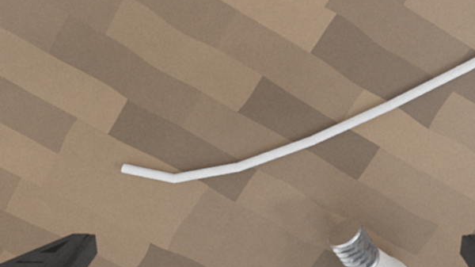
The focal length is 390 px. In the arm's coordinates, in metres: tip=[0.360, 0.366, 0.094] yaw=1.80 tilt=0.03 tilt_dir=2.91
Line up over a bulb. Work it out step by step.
Bulb: pixel (368, 261)
Spot straight below the gripper: (278, 133)
Error right in the picture ≈ 0.038 m
Error up in the picture ≈ -0.050 m
Picture right, in the arm's axes = (cos(yaw), sin(yaw)) = (cos(1.80), sin(1.80)) = (-0.227, 0.974)
Picture up, in the arm's axes = (-sin(yaw), cos(yaw)) = (-0.974, -0.227)
Move = error right * picture right + error up * picture up = 0.038 * (-0.227, 0.974) + (-0.050) * (-0.974, -0.227) = (0.040, 0.048) m
Goal = tip + move = (0.360, 0.366) + (0.040, 0.048) = (0.400, 0.414) m
Distance to move = sqrt(0.040^2 + 0.048^2) = 0.062 m
Lined up to begin with (within 0.02 m)? 0.062 >= 0.02, so no
